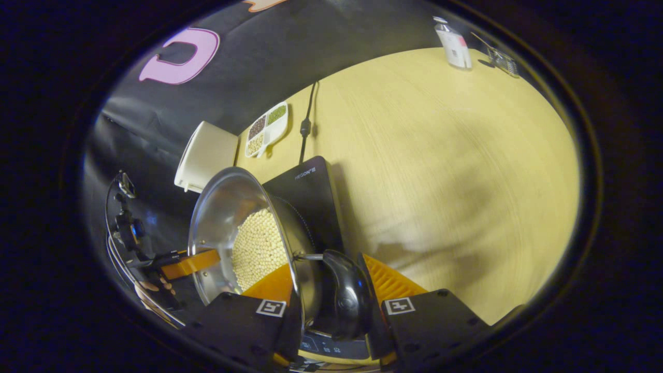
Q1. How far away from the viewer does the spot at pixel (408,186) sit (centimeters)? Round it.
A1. 20

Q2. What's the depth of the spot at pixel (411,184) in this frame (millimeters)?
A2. 197

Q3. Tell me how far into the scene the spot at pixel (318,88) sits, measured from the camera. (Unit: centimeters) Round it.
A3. 38

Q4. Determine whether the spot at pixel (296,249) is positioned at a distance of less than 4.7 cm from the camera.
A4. no

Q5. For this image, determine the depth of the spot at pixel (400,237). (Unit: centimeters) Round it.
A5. 18

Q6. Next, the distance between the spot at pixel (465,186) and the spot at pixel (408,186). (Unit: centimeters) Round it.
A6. 8

